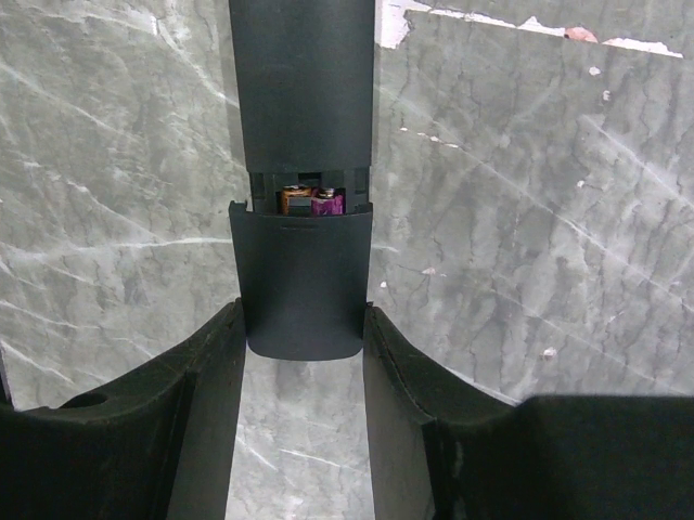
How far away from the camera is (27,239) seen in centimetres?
15.8

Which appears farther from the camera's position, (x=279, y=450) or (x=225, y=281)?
(x=279, y=450)

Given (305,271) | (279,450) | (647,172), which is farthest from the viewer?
(279,450)

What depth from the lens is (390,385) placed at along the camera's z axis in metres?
0.086

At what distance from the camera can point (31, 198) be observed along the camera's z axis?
0.151 metres

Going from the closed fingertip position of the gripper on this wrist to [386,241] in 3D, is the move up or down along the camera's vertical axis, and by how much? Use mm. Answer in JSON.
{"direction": "up", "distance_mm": 25}

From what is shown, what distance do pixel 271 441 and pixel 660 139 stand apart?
7.67 inches

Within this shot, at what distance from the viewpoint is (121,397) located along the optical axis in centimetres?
7.6

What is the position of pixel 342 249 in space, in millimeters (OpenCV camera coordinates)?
(-2, -3, 131)

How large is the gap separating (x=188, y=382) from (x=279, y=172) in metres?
0.073

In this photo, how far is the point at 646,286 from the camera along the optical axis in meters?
0.187

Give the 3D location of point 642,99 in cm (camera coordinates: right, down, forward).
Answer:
(9.2, -5.0, 15.0)

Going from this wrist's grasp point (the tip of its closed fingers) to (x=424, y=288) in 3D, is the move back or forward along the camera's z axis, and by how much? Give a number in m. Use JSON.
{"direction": "forward", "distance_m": 0.032}

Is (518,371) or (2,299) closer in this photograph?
(2,299)

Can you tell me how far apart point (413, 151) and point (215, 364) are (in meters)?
0.093

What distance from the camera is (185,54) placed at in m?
0.133

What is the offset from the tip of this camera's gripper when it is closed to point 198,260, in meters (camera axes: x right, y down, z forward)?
(-0.040, -0.018, 0.019)

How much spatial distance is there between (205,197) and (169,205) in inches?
0.50

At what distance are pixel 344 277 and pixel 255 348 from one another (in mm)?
41

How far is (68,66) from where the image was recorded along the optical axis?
0.132 m

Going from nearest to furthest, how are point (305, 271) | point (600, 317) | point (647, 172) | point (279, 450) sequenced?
point (305, 271), point (647, 172), point (600, 317), point (279, 450)

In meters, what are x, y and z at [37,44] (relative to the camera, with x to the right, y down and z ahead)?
(-0.089, -0.062, 0.129)

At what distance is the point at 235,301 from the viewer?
0.146 m

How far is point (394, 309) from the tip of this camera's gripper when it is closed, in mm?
48

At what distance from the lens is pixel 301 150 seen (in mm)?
135

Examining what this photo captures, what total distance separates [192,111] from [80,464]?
117 mm

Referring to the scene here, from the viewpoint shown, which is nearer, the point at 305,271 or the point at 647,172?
the point at 305,271
